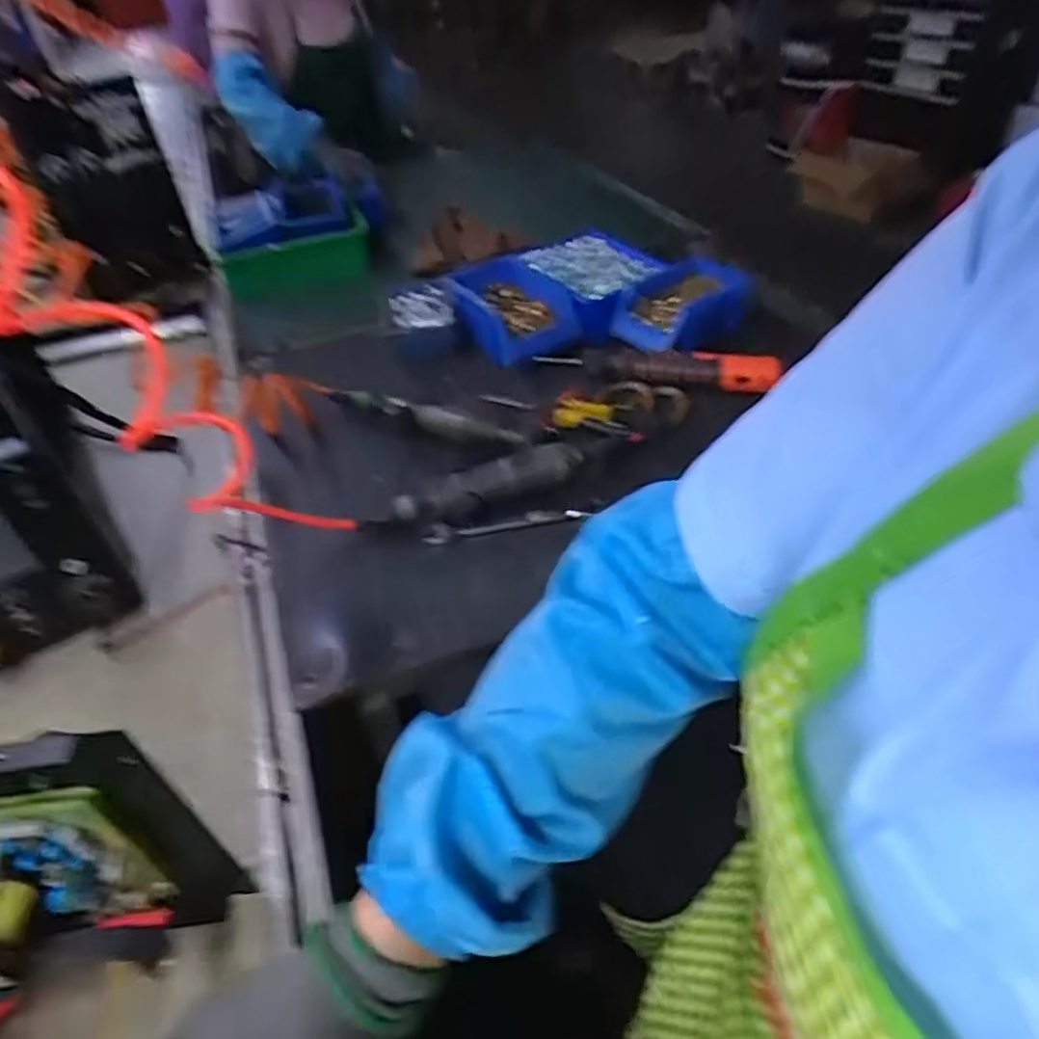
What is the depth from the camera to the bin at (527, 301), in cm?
90.3
